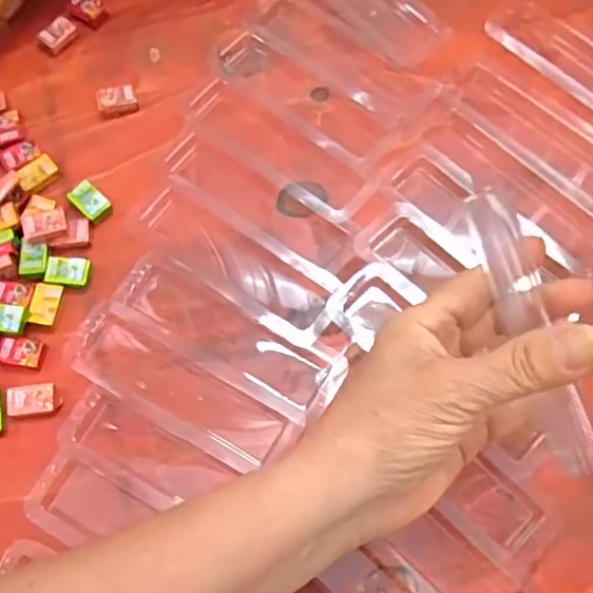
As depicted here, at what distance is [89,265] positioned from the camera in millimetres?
365

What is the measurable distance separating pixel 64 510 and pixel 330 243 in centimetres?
21.5

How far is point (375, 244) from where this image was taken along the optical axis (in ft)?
1.223

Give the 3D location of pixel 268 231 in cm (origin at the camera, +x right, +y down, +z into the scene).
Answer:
(-1.8, -3.8, 37.7)

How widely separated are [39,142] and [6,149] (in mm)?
21

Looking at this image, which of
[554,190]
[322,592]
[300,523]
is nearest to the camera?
[300,523]

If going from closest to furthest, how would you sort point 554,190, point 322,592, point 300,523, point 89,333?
point 300,523
point 322,592
point 89,333
point 554,190

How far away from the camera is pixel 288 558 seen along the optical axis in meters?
0.228

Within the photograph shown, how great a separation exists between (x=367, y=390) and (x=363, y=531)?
2.21 inches

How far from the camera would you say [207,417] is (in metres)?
0.335

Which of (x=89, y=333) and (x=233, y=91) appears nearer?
(x=89, y=333)

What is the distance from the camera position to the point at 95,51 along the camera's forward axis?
1.419ft

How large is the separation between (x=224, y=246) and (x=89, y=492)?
0.163 m

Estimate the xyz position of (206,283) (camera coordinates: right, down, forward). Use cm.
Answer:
(-5.5, -0.7, 36.4)

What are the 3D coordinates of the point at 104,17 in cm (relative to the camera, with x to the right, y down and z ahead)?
(-13.6, -19.4, 44.1)

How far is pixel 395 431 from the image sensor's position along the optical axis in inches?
8.91

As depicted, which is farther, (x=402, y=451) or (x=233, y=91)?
(x=233, y=91)

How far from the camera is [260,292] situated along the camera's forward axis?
1.184 feet

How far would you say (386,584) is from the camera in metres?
0.302

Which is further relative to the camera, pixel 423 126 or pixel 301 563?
pixel 423 126

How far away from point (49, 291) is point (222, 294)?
10.2 cm

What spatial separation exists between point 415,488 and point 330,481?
0.037 meters

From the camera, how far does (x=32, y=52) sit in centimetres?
43.2
